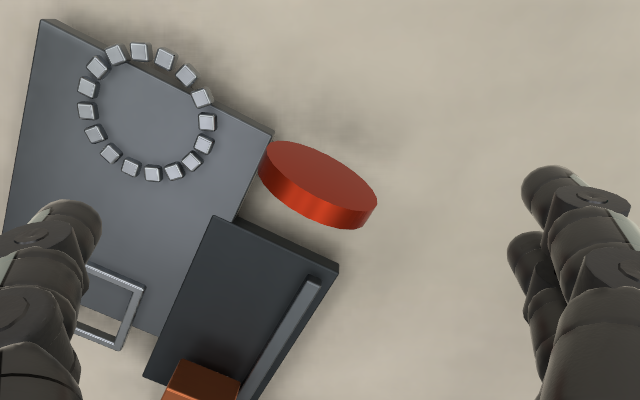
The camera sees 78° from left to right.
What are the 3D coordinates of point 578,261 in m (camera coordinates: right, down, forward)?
(0.051, 0.012, 0.079)

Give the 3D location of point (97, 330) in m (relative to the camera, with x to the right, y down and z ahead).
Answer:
(-0.184, 0.108, 0.328)

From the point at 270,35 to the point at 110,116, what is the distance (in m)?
0.113

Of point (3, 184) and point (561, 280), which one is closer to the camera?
point (561, 280)

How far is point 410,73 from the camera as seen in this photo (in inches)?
9.80

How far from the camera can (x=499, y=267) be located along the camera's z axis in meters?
0.302

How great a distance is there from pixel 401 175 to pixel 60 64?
0.226 meters

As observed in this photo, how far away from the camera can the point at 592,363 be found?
0.172 ft

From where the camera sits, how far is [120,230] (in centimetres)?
28.6

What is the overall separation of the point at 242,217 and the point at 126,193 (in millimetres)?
81

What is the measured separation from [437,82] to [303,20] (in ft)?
0.300

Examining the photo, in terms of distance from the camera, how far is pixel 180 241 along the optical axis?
11.27 inches

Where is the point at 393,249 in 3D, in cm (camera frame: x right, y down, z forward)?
(5.6, 3.8, 30.1)

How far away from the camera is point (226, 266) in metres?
0.291

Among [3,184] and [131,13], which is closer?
[131,13]

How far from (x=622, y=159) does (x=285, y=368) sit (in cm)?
30.8

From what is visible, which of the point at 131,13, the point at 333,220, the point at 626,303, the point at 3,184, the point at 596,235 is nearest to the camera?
the point at 626,303

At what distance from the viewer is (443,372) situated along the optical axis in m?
0.349

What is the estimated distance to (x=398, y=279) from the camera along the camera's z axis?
0.312 metres

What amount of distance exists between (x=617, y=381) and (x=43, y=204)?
1.080 feet

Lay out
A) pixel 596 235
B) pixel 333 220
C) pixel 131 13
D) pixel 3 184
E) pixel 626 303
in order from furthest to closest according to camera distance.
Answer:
pixel 3 184 > pixel 131 13 > pixel 333 220 > pixel 596 235 > pixel 626 303

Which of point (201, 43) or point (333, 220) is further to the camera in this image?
point (201, 43)

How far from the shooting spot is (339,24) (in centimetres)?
24.0
